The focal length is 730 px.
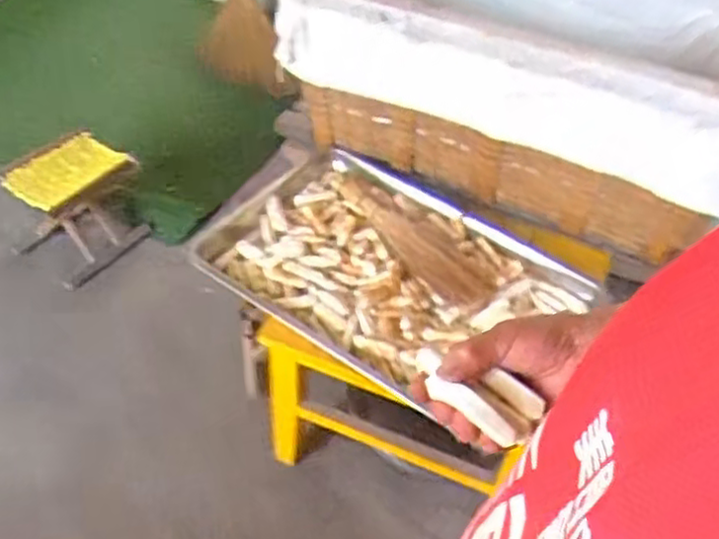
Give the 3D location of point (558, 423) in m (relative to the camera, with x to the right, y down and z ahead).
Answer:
(0.092, 0.071, 0.336)

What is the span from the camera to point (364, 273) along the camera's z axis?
1.23 meters

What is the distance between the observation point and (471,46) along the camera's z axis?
44.44 inches

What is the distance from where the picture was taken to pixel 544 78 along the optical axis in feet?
3.69

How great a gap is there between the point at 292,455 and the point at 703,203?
858mm

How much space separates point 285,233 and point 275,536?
55.2cm

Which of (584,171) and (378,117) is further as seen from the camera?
(378,117)

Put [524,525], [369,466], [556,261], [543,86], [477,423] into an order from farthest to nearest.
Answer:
[369,466] → [556,261] → [543,86] → [477,423] → [524,525]

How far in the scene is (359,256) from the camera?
1.25 m

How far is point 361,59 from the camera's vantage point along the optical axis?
1.20 metres

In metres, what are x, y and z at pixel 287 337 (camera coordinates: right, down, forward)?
(-0.109, 0.104, 1.134)

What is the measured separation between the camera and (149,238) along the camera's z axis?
183.5 centimetres

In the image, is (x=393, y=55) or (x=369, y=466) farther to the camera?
(x=369, y=466)

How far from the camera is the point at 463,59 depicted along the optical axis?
3.767 ft

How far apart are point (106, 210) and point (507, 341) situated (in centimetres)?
159.2

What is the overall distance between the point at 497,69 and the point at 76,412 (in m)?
1.19

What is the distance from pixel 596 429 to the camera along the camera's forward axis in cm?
30.0

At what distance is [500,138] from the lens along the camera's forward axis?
4.000 feet

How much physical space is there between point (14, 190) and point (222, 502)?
0.86 metres

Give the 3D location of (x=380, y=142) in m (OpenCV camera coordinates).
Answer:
(0.042, -0.246, 1.423)

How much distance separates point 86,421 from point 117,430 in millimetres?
71

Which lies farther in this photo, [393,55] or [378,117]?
[378,117]

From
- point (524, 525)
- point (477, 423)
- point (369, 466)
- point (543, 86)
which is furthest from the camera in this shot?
point (369, 466)
